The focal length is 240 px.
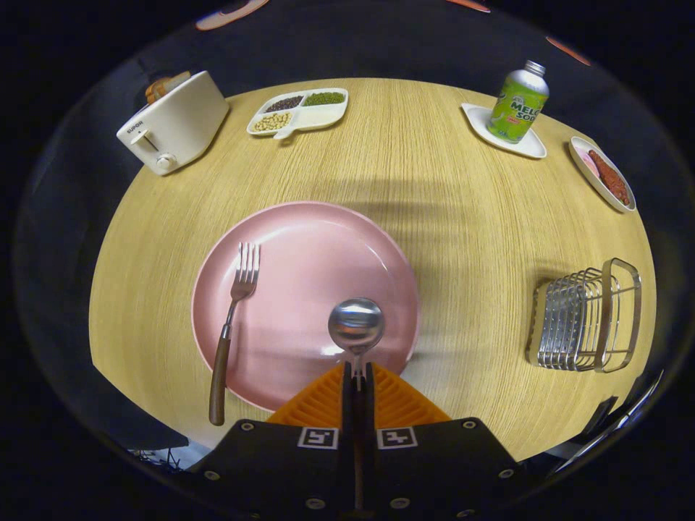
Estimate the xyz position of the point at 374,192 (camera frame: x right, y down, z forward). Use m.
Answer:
(0.030, -0.088, 0.254)

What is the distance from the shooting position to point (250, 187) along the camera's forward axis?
0.914ft

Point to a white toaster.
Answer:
(174, 123)

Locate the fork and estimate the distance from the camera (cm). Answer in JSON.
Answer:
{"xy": [221, 362], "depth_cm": 17.1}

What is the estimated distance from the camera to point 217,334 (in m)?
0.21

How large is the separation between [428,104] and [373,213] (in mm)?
297

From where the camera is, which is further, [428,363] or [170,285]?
[170,285]

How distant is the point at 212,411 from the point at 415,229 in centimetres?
28.1

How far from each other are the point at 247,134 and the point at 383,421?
451 mm

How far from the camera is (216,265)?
22.0cm

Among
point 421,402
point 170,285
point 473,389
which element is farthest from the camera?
point 170,285

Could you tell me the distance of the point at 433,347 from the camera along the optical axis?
19.2cm

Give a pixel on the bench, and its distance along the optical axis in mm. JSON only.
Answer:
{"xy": [455, 188], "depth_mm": 246}

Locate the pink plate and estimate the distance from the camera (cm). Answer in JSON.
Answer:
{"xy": [317, 253], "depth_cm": 22.9}

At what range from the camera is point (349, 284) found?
215mm

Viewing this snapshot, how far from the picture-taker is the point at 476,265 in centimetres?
21.3

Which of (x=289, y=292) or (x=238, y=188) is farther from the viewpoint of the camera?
(x=238, y=188)

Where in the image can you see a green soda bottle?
[518,101]

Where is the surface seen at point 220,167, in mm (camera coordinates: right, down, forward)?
(-197, -166, 303)

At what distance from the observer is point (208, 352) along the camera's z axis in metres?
0.19

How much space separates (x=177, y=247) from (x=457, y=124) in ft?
1.52

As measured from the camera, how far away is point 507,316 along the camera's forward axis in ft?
0.63

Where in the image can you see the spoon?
(356, 328)
